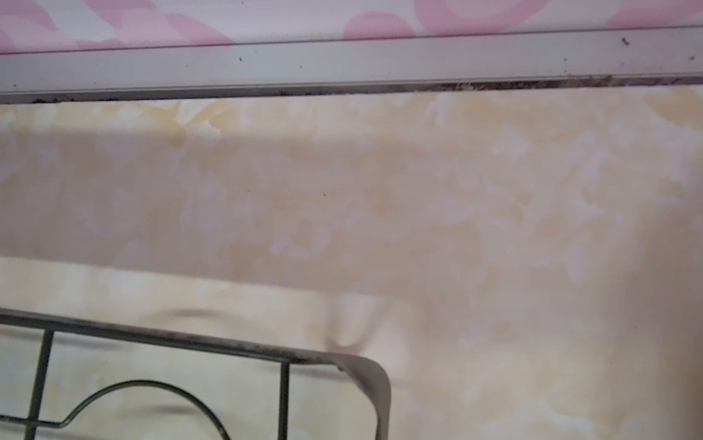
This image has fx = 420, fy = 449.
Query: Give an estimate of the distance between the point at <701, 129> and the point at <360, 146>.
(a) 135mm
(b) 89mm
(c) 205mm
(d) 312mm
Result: (a) 135mm
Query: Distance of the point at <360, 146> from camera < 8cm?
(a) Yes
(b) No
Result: (b) No
